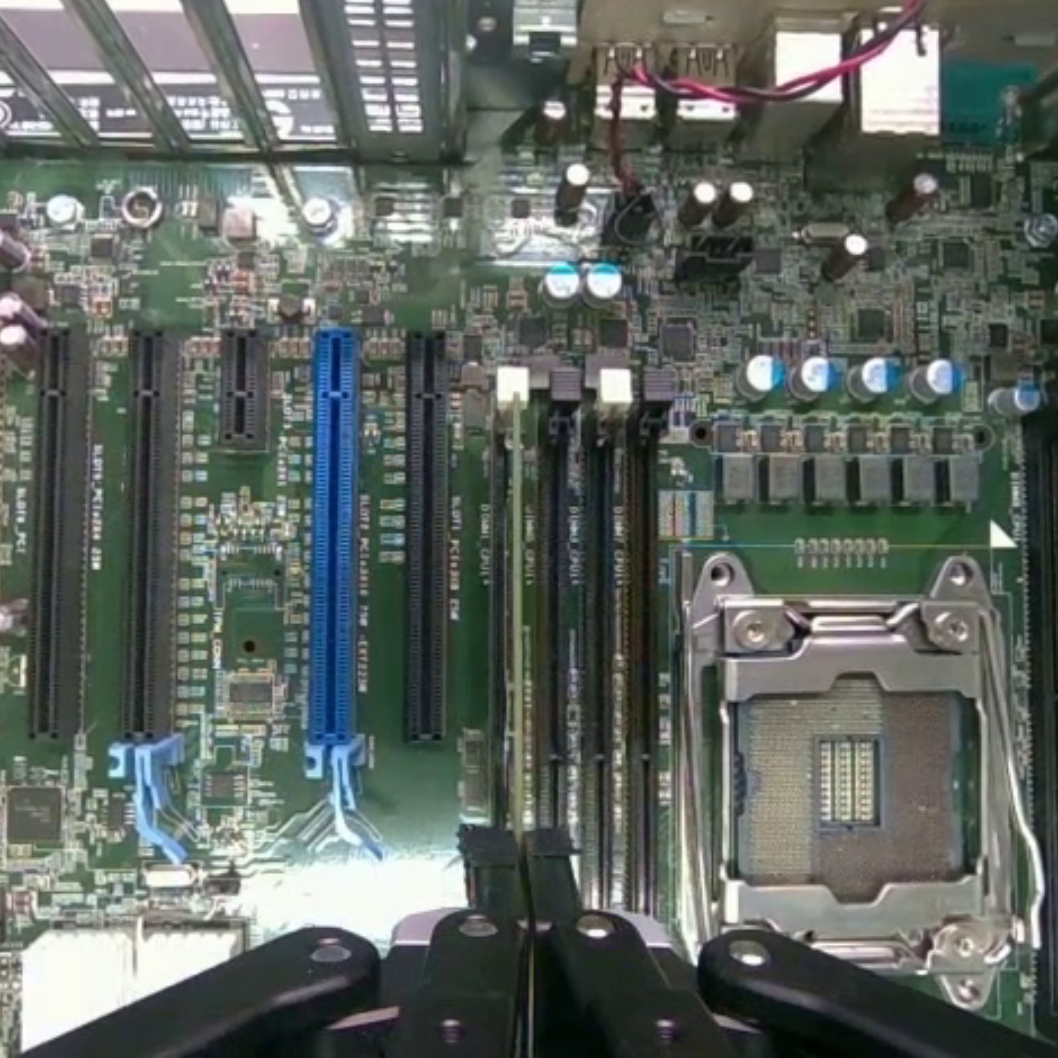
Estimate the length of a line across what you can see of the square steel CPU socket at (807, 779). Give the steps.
Actual size ~ 7.8 cm
Edge pixels: (678, 778), (1018, 781)
Size in pixels = sqrt((1018 - 678)**2 + (781 - 778)**2) = 340 px
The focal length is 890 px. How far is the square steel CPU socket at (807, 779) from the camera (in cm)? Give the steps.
Depth = focal length * actual size / size in pixels = 890 * 7.8 / 340 = 20.4 cm
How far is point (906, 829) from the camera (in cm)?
20.0
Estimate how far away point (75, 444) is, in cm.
20.0
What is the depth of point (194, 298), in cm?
20.5
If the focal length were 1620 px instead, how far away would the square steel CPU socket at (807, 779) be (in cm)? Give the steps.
Depth = focal length * actual size / size in pixels = 1620 * 7.8 / 340 = 37.2 cm
